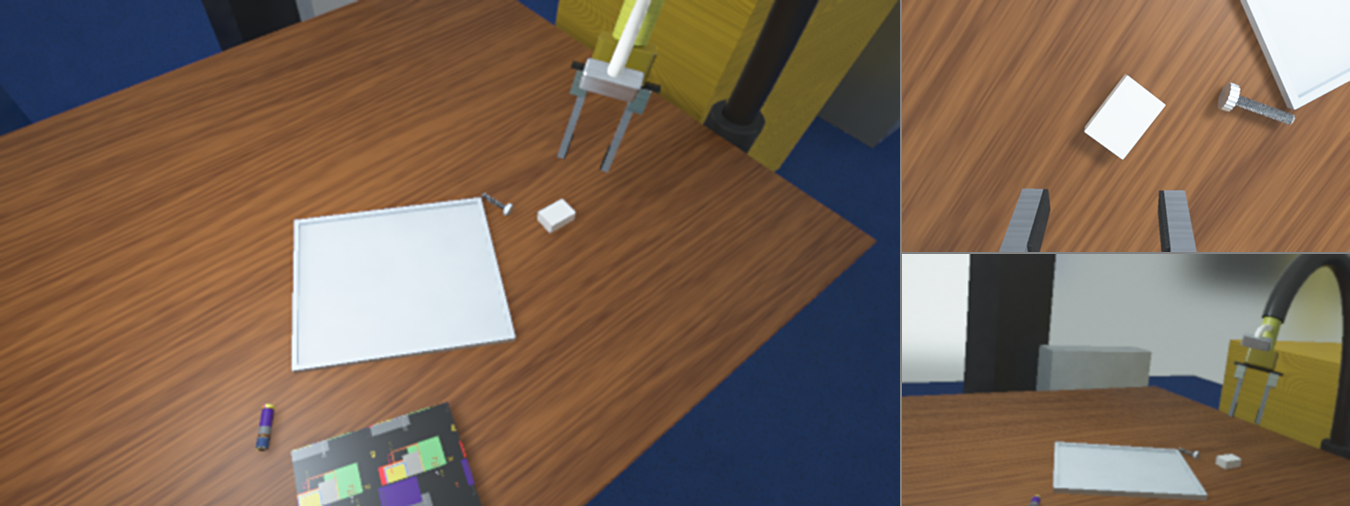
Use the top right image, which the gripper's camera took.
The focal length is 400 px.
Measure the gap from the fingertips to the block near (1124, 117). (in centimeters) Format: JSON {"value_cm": 9.1}
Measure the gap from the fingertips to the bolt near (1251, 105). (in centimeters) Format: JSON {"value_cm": 14.0}
